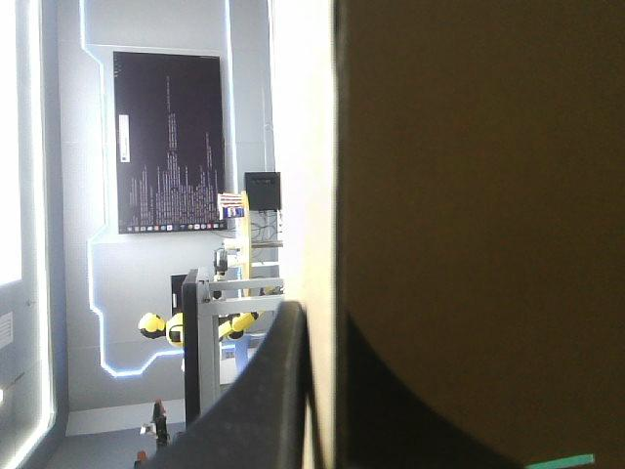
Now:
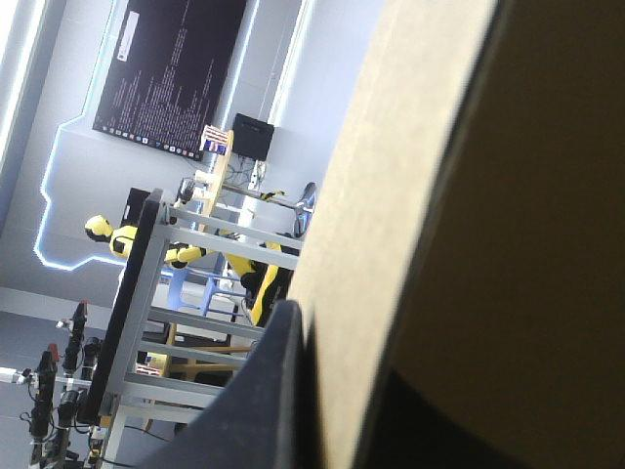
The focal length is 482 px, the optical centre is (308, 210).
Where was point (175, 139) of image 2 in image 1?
[196, 216]
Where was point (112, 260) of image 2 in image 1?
[174, 351]
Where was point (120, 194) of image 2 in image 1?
[163, 286]
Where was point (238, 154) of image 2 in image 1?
[259, 210]
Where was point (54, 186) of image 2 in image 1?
[100, 298]
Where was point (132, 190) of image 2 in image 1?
[172, 278]
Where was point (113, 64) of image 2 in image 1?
[119, 168]
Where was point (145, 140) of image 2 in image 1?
[169, 227]
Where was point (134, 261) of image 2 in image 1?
[189, 345]
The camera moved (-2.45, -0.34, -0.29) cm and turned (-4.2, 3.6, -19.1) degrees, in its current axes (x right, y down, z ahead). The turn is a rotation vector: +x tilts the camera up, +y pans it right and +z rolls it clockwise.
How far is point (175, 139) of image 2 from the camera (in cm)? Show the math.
Same point in image 1: (196, 216)
Lens distortion: small
Corrected for the turn = (196, 216) rotated by (4.2, -3.6, 19.1) degrees = (174, 138)
Disparity in x = 174 - 175 = -1 px, too small to triangulate
Depth by eye ~ 591.7 cm
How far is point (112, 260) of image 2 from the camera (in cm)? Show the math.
Same point in image 1: (174, 351)
Lens distortion: small
Corrected for the turn = (174, 351) rotated by (4.2, -3.6, 19.1) degrees = (110, 260)
Disparity in x = 110 - 112 = -2 px, too small to triangulate
Depth by eye ~ 592.7 cm
